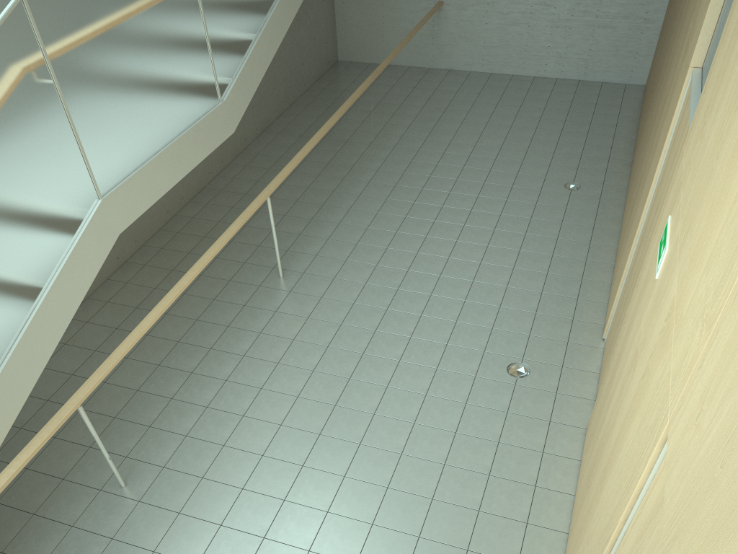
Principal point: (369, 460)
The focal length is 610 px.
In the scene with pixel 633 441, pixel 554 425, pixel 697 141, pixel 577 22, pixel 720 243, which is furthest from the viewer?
pixel 577 22

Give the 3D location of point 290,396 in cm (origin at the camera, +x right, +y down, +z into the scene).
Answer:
(-63, -51, 489)

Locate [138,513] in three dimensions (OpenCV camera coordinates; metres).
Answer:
(-1.59, 0.36, 4.21)

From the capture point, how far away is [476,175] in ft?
23.5

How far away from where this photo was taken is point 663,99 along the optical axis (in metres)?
4.94

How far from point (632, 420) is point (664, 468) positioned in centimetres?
70

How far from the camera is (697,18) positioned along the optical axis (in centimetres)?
386

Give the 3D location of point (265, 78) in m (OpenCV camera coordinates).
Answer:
(-1.34, -4.94, 7.94)

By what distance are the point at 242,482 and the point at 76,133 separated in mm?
2303

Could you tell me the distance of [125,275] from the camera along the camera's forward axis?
6092mm

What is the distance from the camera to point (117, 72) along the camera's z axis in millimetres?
3589

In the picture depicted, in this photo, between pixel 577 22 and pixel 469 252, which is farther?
pixel 577 22

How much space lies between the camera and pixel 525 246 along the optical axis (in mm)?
6162

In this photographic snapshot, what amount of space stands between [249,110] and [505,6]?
4012 millimetres

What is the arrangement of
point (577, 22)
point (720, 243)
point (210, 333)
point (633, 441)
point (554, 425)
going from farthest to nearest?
point (577, 22) → point (210, 333) → point (554, 425) → point (633, 441) → point (720, 243)

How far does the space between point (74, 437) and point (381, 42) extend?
27.0ft

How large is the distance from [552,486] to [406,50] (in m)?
8.31

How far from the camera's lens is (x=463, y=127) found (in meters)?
8.03

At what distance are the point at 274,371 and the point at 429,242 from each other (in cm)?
237

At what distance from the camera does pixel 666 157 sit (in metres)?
3.97

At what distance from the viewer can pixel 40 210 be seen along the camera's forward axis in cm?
330

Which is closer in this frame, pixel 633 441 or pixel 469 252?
pixel 633 441

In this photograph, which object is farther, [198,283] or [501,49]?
[501,49]
